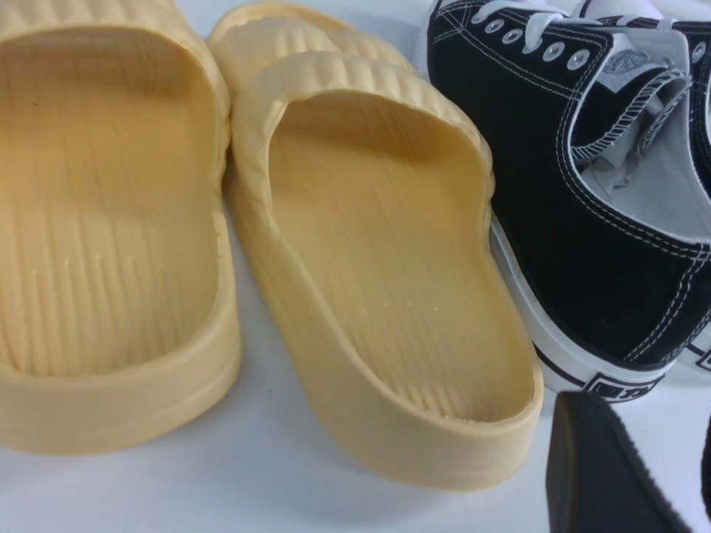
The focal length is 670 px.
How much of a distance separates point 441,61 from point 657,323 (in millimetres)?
171

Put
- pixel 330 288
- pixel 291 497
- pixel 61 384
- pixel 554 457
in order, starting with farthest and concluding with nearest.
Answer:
pixel 330 288
pixel 291 497
pixel 61 384
pixel 554 457

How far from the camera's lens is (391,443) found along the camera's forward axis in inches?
7.42

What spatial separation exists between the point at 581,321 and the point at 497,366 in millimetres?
35

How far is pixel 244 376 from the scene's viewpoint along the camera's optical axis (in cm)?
22.6

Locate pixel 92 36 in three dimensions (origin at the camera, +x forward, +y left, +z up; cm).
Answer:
(25.5, 9.6, 8.5)

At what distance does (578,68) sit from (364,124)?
0.087 m

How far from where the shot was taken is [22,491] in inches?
7.29

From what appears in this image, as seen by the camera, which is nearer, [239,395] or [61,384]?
[61,384]

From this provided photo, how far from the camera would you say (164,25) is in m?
0.239

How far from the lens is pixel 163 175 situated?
25.2 centimetres

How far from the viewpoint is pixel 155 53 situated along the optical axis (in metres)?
0.259

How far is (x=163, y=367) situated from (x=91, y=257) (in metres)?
0.060

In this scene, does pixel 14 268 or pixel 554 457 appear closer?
pixel 554 457

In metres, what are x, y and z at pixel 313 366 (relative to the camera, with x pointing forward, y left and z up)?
(0.209, 0.013, -0.031)

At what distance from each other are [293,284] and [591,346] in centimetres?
10.8

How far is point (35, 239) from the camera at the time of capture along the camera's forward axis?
0.220 metres

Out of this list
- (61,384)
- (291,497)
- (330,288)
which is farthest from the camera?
(330,288)

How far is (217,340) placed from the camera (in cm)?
19.9

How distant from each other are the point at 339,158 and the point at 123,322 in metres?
0.116

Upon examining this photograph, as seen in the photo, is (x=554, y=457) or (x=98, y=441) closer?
(x=554, y=457)

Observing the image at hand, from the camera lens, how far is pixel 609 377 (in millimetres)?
238

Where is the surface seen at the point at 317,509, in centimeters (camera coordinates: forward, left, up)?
(20.1, 1.1, -7.3)
